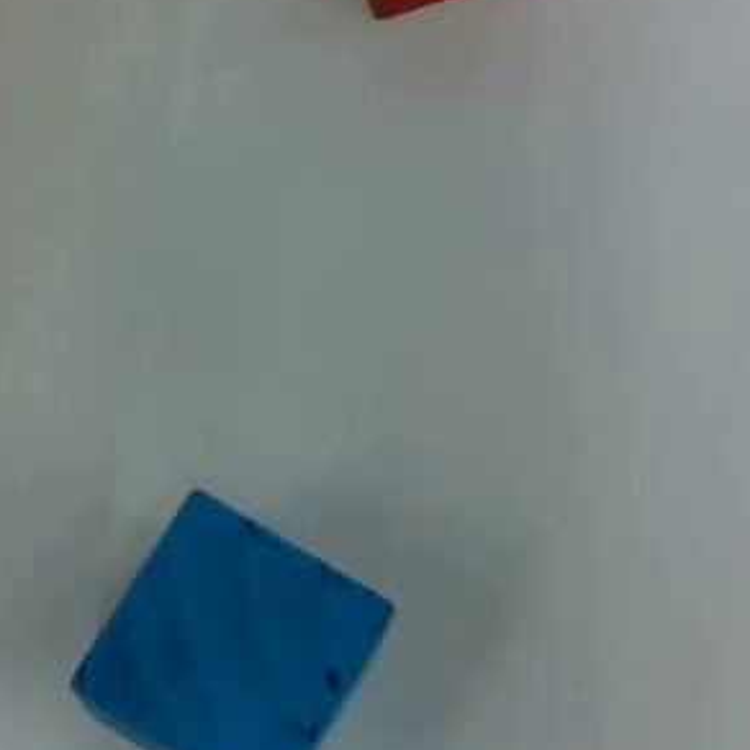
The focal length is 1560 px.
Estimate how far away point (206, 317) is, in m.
0.39
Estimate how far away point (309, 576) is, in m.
0.32
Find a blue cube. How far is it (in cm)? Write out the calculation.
Pixel: (235, 651)
Endpoints: (128, 587), (335, 717)
Apparent span = √((335 - 128)² + (717 - 587)²) = 244 px
Real span ≈ 5.0 cm
Depth = focal length × real span / apparent span = 1560 × 5.0 / 244 = 32.0 cm
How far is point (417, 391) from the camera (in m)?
0.38
